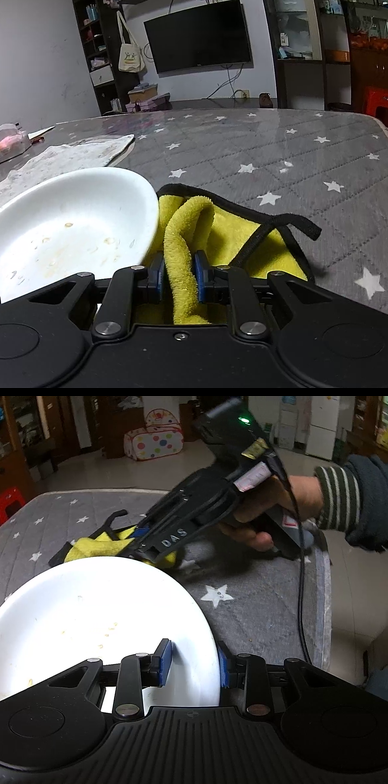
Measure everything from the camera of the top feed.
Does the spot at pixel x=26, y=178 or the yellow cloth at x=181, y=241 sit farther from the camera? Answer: The spot at pixel x=26, y=178
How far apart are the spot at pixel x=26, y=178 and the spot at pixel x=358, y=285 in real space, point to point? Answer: 559 millimeters
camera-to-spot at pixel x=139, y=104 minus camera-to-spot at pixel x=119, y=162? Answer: 1973 millimeters
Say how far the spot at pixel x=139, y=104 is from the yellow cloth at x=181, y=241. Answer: 2477 millimeters
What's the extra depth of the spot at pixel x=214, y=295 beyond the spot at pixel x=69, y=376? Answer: 55 millimeters
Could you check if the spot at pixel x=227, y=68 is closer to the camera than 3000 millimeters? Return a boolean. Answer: True
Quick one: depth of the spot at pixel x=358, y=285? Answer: 134 millimeters
